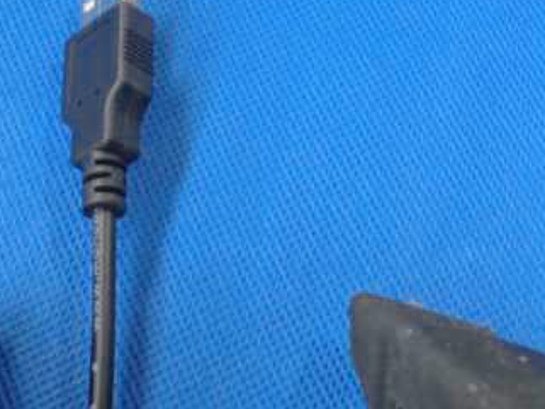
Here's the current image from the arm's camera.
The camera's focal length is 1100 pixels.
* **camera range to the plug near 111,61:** 16.9cm
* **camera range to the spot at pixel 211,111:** 18.6cm
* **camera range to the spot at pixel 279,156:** 18.3cm
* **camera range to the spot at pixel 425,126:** 19.1cm
